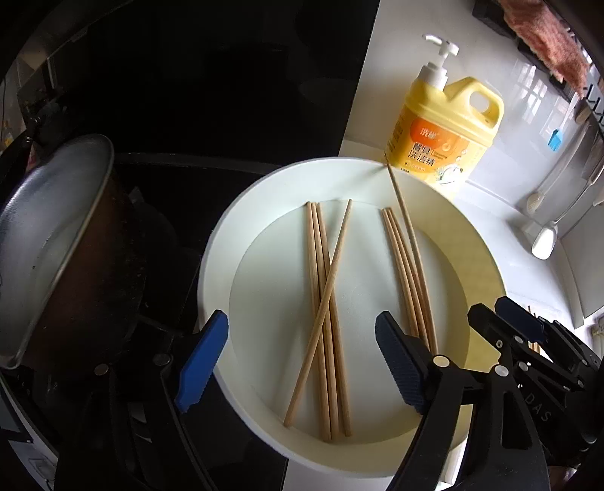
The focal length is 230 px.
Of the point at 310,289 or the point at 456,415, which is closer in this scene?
the point at 456,415

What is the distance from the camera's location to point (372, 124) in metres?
0.32

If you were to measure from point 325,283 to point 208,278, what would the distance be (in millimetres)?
106

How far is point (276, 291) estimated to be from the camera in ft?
0.67

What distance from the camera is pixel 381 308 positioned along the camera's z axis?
8.23 inches

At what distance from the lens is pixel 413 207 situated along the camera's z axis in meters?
0.26

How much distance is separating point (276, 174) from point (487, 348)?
0.28 meters

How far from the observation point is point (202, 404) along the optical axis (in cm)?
16.0

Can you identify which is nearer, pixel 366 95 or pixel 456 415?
pixel 456 415

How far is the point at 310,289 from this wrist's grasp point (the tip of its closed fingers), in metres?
0.08

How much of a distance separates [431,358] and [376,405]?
0.412ft

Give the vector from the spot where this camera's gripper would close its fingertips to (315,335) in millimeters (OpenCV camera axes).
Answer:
(11, 33, 51)

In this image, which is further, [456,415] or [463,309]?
[463,309]

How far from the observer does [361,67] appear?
185 mm

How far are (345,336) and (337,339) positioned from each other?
0.01 m

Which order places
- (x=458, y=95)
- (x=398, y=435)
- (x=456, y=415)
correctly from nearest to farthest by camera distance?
(x=456, y=415), (x=398, y=435), (x=458, y=95)

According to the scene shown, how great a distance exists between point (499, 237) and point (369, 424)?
42.4 centimetres

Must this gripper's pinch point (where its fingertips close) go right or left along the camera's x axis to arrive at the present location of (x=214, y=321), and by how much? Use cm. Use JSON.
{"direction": "left", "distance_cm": 4.0}

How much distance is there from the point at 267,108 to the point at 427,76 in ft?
0.65

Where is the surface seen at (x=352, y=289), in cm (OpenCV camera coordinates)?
(4.7, 3.5, 21.5)

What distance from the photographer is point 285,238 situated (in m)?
0.23

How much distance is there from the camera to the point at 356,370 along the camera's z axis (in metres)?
0.17

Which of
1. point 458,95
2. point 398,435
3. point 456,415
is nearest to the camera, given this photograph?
point 456,415

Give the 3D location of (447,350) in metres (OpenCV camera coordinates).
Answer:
(0.150, 0.102, 0.191)

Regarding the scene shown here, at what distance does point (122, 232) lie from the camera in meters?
0.12

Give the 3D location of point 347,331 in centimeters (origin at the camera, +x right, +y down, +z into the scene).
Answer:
(3.9, 6.9, 19.3)

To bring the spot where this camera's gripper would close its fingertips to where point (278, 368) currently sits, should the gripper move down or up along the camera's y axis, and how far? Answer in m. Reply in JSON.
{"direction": "down", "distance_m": 0.057}
